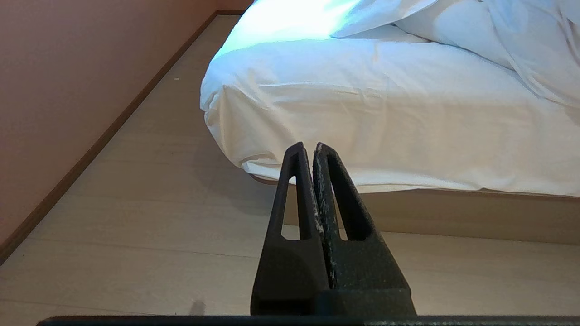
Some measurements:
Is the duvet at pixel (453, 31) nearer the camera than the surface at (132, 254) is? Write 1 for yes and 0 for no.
1
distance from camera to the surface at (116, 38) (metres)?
1.367 metres or so.
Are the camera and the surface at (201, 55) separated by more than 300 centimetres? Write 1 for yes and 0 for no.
0
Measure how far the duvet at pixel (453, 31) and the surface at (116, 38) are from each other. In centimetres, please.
That's roughly 141.3 centimetres.
